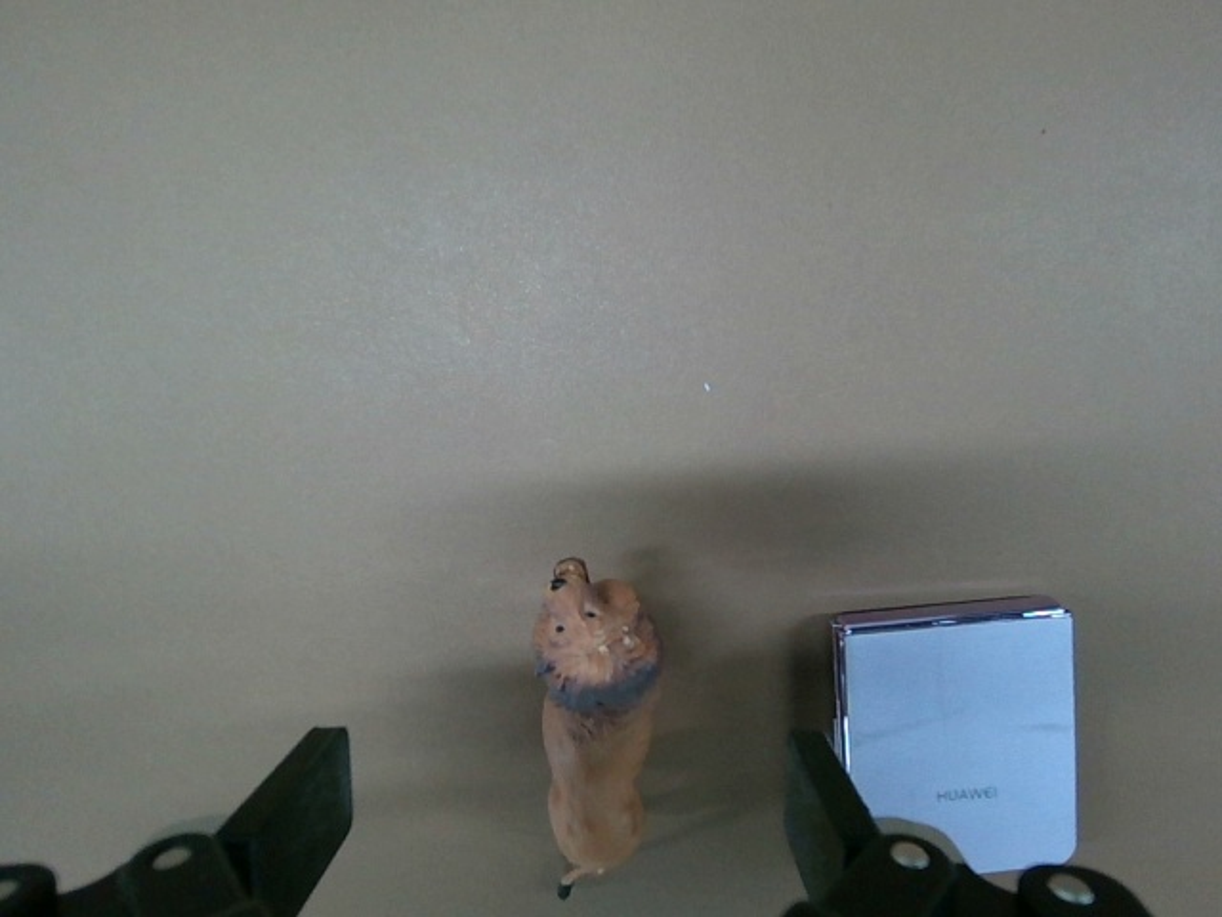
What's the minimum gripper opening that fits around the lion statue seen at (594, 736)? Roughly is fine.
~3 cm
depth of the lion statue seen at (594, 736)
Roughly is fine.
~19 cm
